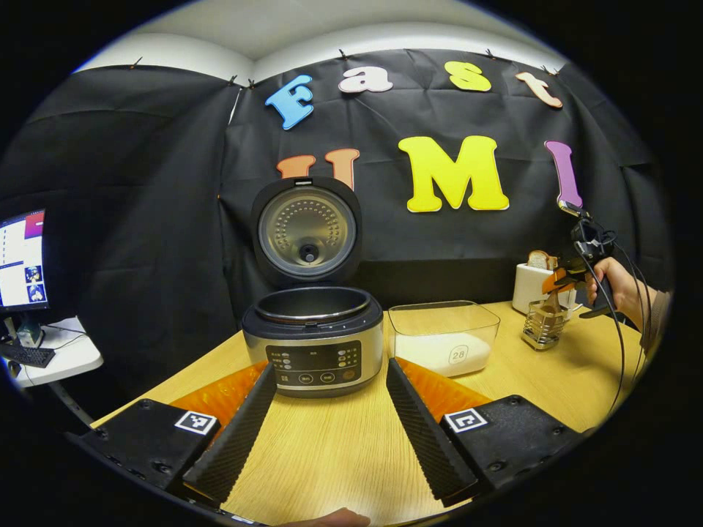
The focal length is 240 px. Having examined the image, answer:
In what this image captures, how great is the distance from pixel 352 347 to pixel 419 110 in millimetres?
837

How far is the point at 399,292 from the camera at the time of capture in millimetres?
741

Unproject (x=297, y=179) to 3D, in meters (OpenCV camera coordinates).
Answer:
(-0.095, -0.172, 0.384)

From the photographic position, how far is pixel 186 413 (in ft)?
0.186

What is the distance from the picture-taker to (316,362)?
0.248 metres

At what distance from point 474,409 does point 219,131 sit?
47.51 inches

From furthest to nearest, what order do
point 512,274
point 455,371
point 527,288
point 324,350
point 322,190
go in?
point 512,274 > point 527,288 > point 322,190 > point 455,371 > point 324,350

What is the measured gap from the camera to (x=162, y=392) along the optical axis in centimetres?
22.0

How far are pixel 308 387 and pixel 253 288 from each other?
0.678 m

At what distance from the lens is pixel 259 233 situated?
1.358 ft

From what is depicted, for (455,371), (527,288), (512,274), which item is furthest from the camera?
(512,274)

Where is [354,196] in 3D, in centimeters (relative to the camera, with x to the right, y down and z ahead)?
(0.7, -14.1, 41.4)

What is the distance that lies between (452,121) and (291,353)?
0.849 m

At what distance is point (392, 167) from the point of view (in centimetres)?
68.3

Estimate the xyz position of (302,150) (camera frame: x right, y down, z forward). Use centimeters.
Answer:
(-17.9, -48.6, 76.5)

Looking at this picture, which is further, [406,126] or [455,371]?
[406,126]

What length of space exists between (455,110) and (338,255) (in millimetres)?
716

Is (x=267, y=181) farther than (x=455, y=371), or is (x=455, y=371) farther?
(x=267, y=181)

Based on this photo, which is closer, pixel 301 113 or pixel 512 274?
pixel 512 274

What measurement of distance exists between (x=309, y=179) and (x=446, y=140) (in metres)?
0.521

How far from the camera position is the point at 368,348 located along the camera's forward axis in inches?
10.64

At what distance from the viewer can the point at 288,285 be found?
448mm

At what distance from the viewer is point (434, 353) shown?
29.7 cm
